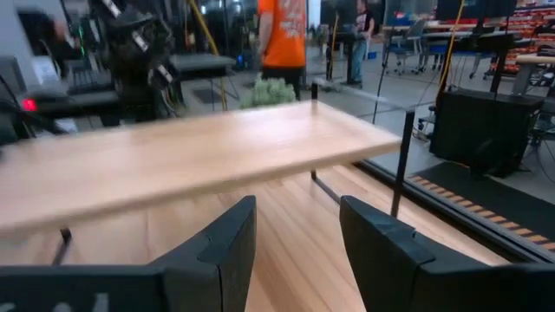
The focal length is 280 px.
Query: Looking at the image, how far left or right of the fingertips is the black metal leg at (409, 116)?
1: left: 12.7 centimetres 2: right: 12.7 centimetres
Result: 2
Query: What's the camera's distance to the black metal leg at (409, 116)?
1: 16.4 centimetres 2: 29.0 centimetres 3: 9.3 centimetres 4: 51.1 centimetres
Result: 2
